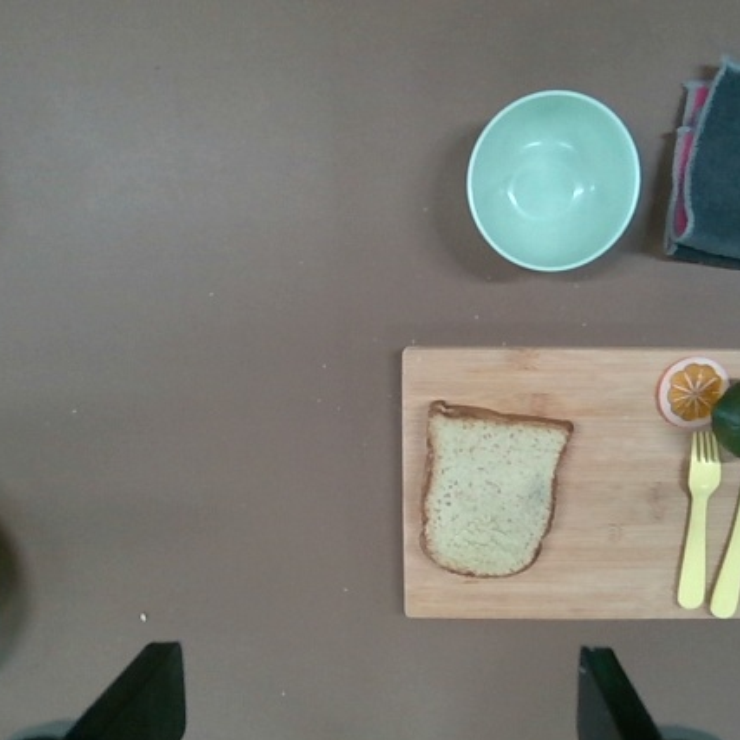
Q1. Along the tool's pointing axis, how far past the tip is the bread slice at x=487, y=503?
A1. 0.393 metres

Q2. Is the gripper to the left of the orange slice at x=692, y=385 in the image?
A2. yes

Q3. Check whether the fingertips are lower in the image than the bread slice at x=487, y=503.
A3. yes

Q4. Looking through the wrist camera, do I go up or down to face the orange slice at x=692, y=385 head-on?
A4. up

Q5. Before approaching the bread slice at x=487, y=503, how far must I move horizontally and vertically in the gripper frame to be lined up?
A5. 0.061 metres to the right; 0.057 metres down

